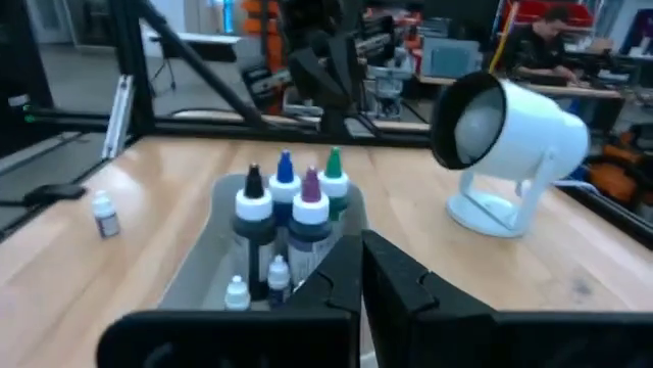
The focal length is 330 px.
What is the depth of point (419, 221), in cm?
42.2
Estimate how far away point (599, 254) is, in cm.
38.6
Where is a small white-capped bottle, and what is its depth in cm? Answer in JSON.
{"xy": [105, 215], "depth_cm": 33.6}
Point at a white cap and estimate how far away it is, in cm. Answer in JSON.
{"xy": [280, 271], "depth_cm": 25.1}
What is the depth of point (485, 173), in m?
0.36
